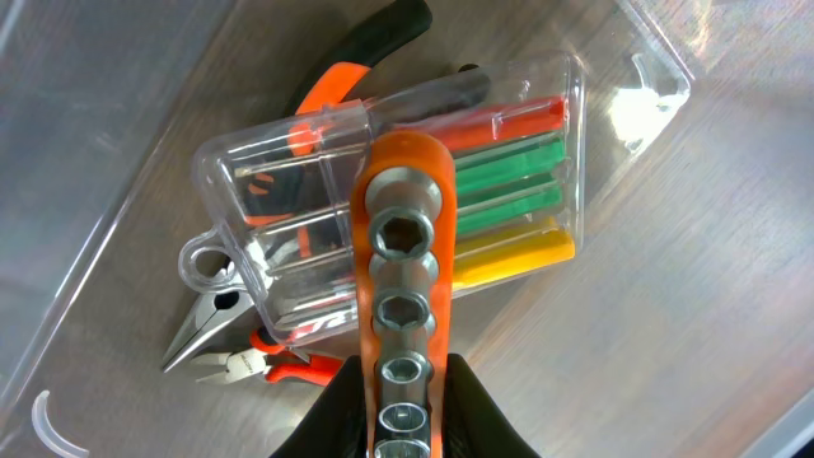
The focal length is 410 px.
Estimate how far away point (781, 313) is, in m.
0.243
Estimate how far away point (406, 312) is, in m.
0.066
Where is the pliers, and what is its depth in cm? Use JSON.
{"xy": [284, 363], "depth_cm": 17.0}
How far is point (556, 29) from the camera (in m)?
0.152
